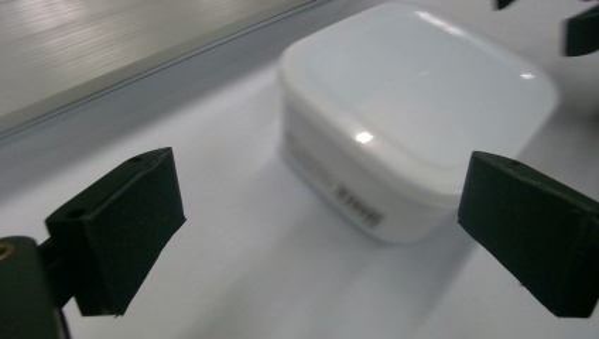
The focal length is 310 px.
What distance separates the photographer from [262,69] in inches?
9.40

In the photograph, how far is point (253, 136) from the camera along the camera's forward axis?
0.658 feet

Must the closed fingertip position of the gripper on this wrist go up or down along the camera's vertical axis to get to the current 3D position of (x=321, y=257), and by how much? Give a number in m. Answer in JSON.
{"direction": "down", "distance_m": 0.044}

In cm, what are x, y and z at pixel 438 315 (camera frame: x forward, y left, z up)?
(14.9, -6.8, -7.1)

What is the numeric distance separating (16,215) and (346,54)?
0.19 m

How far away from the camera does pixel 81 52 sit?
0.20 m

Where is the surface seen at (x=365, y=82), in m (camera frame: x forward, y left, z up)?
(0.146, -0.031, 0.042)

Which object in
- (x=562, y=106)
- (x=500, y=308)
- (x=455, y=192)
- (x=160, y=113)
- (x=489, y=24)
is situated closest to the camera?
(x=455, y=192)

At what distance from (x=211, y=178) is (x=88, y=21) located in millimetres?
162

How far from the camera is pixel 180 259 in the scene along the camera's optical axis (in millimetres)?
151

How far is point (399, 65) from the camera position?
15.4 centimetres

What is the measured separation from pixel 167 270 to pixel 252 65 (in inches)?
6.40

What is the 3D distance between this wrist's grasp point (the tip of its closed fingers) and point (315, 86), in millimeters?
51

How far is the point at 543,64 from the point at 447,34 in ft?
0.65

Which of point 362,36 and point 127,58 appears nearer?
point 362,36

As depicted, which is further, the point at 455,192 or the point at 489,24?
the point at 489,24

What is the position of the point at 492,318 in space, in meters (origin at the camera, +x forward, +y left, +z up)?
(0.151, -0.095, -0.074)

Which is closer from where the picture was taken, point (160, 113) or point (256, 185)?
point (256, 185)

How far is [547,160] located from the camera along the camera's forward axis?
0.22m

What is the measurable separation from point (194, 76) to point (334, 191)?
13.8 cm

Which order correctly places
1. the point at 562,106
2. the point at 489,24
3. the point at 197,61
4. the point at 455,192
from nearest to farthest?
1. the point at 455,192
2. the point at 197,61
3. the point at 562,106
4. the point at 489,24

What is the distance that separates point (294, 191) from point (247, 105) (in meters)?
0.08

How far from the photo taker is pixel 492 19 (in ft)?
1.08

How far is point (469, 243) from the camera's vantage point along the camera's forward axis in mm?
173

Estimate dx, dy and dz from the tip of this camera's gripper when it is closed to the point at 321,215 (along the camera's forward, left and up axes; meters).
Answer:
(0.061, -0.002, -0.024)

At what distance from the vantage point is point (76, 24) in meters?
0.22

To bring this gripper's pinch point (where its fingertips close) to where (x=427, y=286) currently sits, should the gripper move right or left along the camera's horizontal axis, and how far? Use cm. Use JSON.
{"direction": "right", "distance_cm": 5.6}
